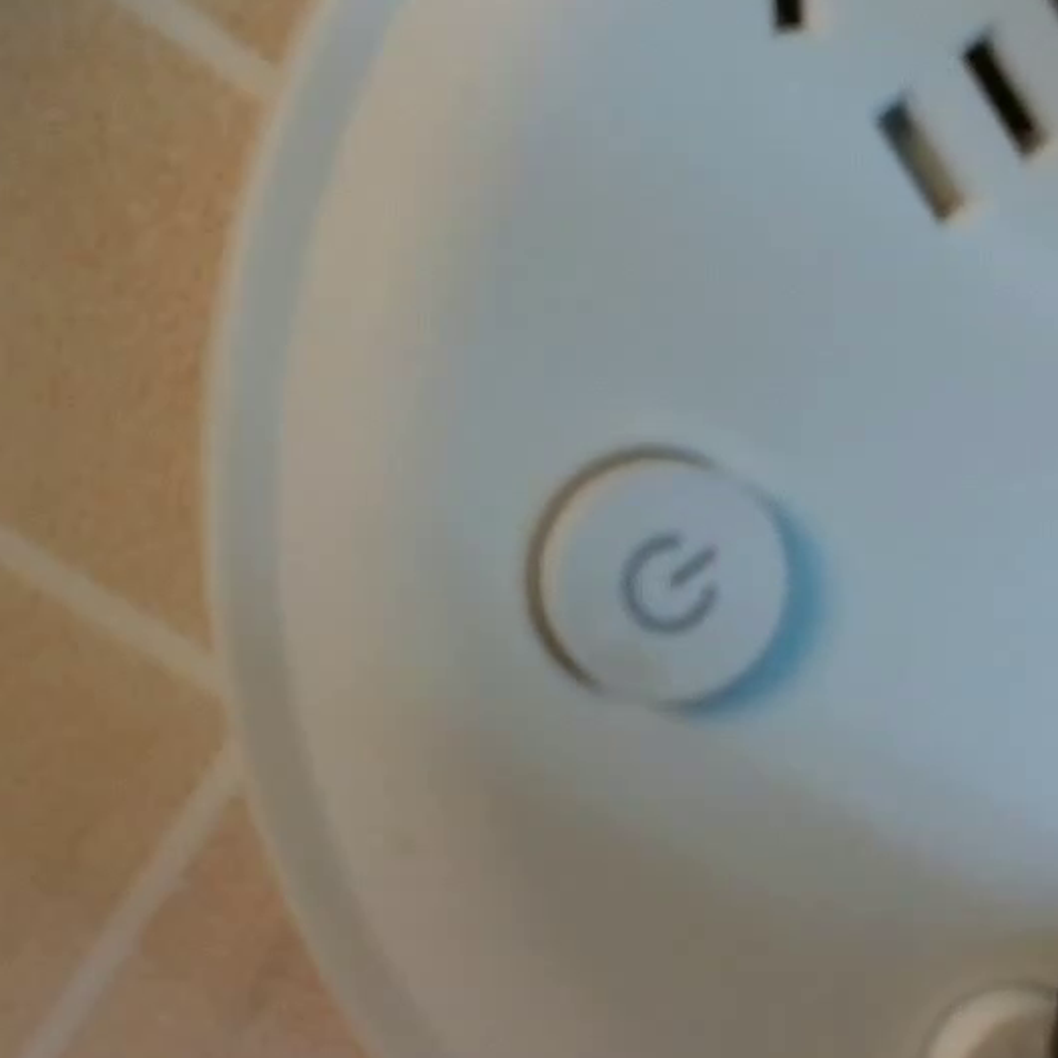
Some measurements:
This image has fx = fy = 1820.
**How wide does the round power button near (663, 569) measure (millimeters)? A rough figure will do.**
16 mm.

